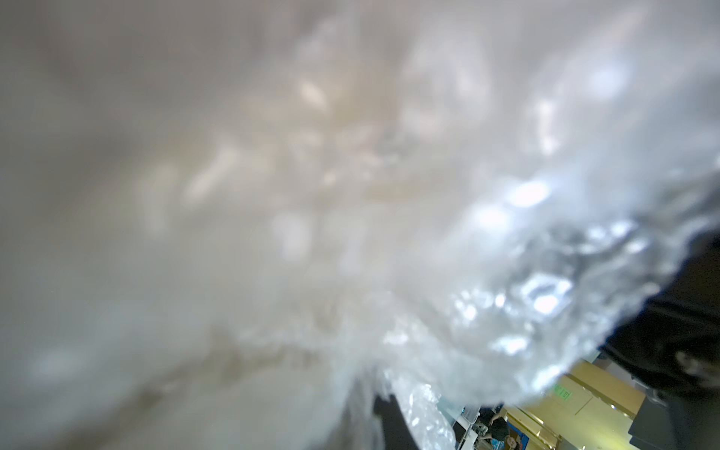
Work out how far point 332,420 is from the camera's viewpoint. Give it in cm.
6.3 cm.

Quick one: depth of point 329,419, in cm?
6.3 cm.

